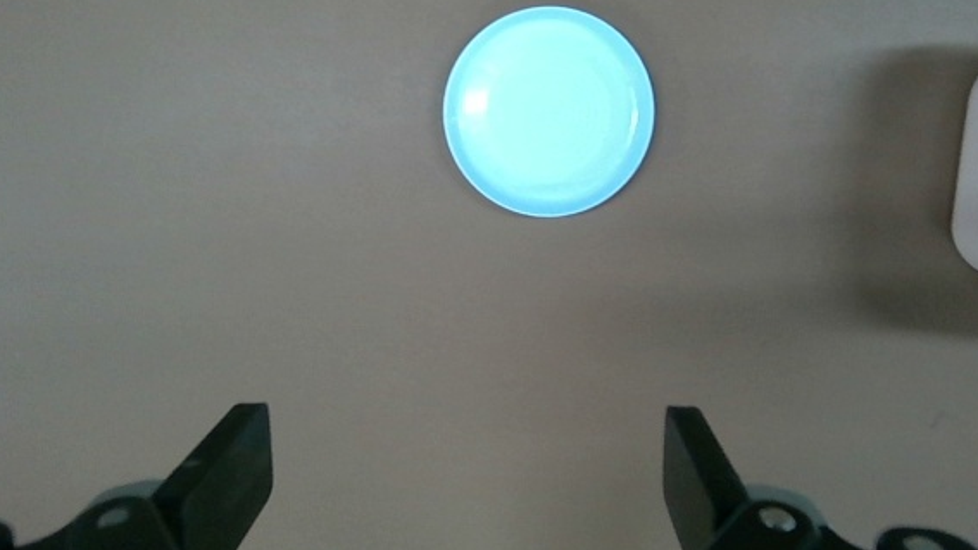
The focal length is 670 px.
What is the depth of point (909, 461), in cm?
61.3
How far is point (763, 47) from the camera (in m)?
0.596
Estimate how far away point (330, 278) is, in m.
0.634
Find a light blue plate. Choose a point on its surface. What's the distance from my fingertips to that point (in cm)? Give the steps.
Where the fingertips would meet: at (467, 444), depth ≈ 16.4 cm
Light blue plate: at (547, 106), depth ≈ 60.5 cm
Forward = object depth − fingertip depth = 60.5 − 16.4 = 44.1 cm
Right of the fingertips ≈ 4.5 cm
Down from the fingertips ≈ -14.0 cm
Total distance = √(forward² + right² + down²) = √(44.1² + 4.5² + (-14.0)²) = 46.5 cm
